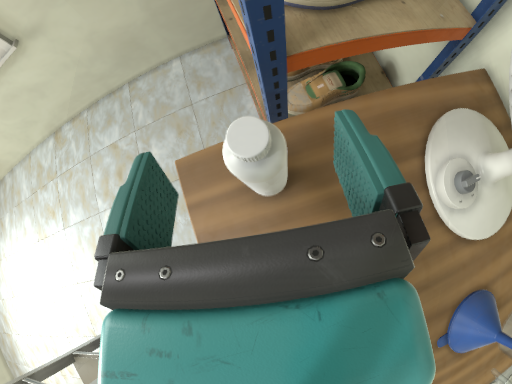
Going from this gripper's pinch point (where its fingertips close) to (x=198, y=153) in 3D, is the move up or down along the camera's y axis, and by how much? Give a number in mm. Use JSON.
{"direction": "up", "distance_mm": 36}

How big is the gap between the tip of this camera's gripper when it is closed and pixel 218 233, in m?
0.216

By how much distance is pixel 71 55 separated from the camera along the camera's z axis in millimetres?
958

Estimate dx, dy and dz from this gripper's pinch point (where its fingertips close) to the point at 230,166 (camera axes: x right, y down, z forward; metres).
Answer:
(-0.014, 0.000, 0.051)

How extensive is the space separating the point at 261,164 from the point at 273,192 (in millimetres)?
116

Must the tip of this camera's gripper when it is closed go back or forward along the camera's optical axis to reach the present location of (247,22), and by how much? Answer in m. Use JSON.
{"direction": "forward", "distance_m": 0.088}

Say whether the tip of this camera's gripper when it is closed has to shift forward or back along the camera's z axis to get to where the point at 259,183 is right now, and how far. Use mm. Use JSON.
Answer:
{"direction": "forward", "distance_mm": 67}

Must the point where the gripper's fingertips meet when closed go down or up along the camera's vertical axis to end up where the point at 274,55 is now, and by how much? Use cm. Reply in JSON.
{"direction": "up", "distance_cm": 14.9}

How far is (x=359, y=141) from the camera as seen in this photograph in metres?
0.094

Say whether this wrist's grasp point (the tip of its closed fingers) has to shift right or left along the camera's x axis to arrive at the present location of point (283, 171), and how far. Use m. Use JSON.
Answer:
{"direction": "right", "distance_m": 0.029}

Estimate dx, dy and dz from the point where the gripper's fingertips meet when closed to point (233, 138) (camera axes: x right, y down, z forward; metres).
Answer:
(-0.009, -0.016, 0.027)

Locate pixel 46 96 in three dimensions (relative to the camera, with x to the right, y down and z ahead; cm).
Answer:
(-136.9, -62.4, 112.0)

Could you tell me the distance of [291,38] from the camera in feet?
0.942

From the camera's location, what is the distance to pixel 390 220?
0.063 m

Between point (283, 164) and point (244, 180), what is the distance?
0.107 ft

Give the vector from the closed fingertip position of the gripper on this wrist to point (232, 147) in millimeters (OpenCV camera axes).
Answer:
(-10, -10, 27)

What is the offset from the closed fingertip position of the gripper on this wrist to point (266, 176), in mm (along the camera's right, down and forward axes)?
(13, 7, 52)

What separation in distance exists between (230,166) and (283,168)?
4.6 centimetres

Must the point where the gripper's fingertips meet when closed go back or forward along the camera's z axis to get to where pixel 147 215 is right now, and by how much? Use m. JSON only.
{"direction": "back", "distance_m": 0.022}

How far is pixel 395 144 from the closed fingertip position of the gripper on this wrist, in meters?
0.274
